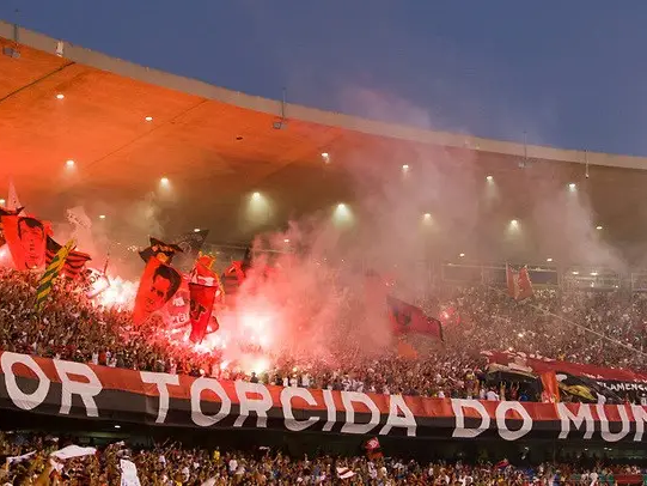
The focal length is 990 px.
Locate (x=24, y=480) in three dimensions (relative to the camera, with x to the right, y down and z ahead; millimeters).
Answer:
(-3174, 2521, 10432)

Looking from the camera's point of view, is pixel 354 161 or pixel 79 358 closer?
pixel 79 358

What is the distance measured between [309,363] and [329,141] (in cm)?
680

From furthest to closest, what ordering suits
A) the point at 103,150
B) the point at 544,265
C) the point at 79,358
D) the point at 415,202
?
the point at 544,265 > the point at 415,202 > the point at 103,150 > the point at 79,358

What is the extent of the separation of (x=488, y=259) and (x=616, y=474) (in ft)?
46.2

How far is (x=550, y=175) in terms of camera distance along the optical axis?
117ft

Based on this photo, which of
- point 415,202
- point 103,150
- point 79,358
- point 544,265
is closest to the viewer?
point 79,358

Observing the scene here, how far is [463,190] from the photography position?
121 ft

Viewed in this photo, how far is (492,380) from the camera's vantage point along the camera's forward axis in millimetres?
30909

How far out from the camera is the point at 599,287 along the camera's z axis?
45.6 meters

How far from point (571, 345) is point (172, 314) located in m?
16.3

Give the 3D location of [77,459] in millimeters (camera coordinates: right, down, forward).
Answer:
(-4982, 4366, 19908)

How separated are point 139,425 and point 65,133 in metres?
9.22

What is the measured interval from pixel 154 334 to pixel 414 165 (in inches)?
447

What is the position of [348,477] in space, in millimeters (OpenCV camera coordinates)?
(645, 6022, 25582)

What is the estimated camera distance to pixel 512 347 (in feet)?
122

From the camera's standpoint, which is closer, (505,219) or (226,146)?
(226,146)

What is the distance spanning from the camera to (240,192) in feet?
114

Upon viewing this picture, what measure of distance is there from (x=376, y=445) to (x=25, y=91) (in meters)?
13.4

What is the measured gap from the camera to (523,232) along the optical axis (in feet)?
137

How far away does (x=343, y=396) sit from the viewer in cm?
2603

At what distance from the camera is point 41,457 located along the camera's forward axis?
17019 mm

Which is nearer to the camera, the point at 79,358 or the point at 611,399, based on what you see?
the point at 79,358
